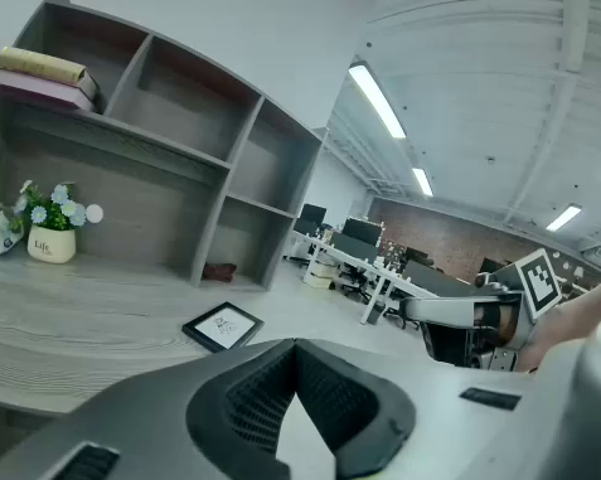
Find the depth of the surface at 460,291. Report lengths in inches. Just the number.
68.2
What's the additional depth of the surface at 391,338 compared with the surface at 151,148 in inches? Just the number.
74.8
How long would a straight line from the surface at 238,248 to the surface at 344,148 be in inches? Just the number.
160.5
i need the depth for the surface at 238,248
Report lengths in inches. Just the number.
26.7
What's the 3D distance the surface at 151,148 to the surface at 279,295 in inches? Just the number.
23.4
